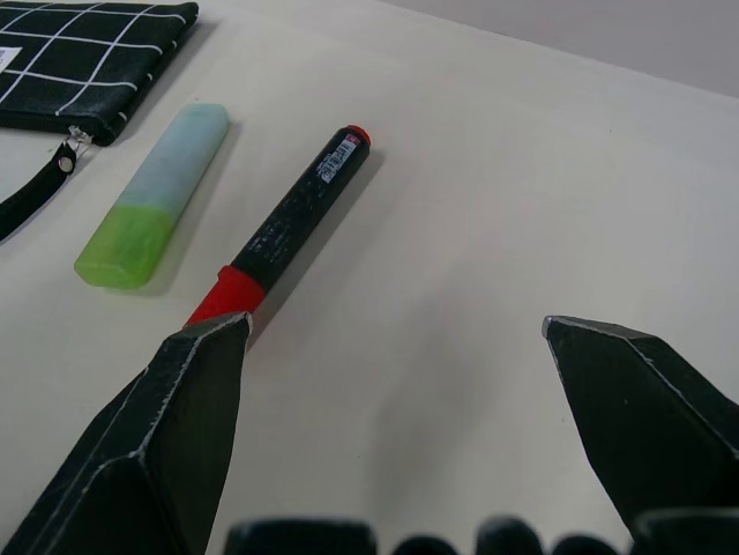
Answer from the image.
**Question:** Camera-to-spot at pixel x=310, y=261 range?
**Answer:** 21.2 cm

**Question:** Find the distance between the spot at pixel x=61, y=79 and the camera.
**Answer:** 28.2 cm

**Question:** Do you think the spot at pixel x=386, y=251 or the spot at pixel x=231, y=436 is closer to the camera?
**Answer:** The spot at pixel x=231, y=436

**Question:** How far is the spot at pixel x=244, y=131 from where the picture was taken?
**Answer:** 26.7 cm

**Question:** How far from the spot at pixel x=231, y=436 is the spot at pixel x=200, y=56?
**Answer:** 30.8 cm

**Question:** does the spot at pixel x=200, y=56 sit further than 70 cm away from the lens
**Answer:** No

